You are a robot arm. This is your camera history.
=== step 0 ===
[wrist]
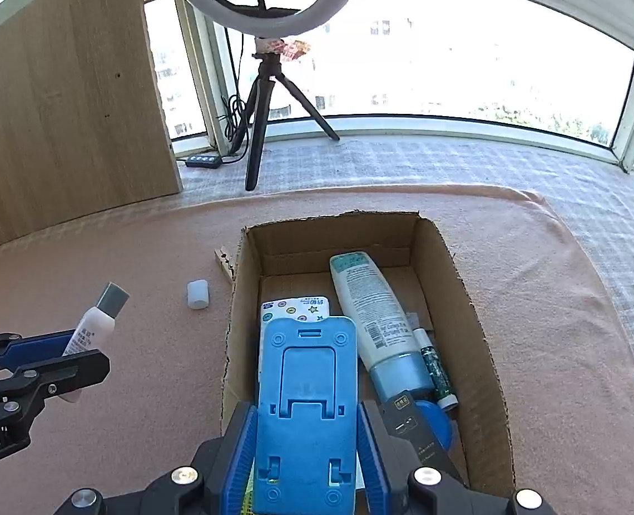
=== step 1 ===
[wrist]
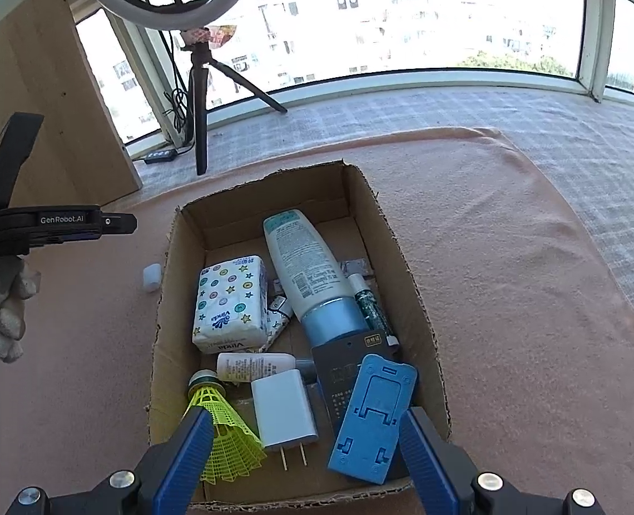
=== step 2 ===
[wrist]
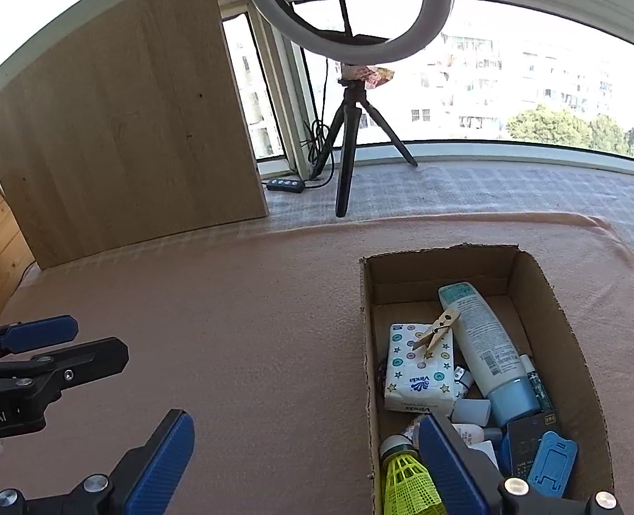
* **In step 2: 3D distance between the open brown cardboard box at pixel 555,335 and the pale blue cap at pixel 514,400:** 2.8 inches.
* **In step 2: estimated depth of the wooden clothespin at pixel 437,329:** 10.1 inches.
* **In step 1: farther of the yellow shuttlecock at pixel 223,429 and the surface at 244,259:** The surface at 244,259.
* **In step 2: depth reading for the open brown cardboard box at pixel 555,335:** 9.3 inches.
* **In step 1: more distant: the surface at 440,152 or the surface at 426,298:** The surface at 440,152.
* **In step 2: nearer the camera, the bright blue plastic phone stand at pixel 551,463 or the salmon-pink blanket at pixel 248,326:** The bright blue plastic phone stand.
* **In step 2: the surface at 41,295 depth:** 20.3 inches.
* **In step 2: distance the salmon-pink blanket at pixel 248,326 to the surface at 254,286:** 2.4 inches.
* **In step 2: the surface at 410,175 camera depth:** 21.8 inches.
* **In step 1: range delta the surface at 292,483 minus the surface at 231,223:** -5.6 inches.
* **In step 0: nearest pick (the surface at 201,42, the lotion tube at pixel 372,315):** The lotion tube at pixel 372,315.
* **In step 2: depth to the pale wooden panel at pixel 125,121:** 17.5 inches.
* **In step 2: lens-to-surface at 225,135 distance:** 18.0 inches.
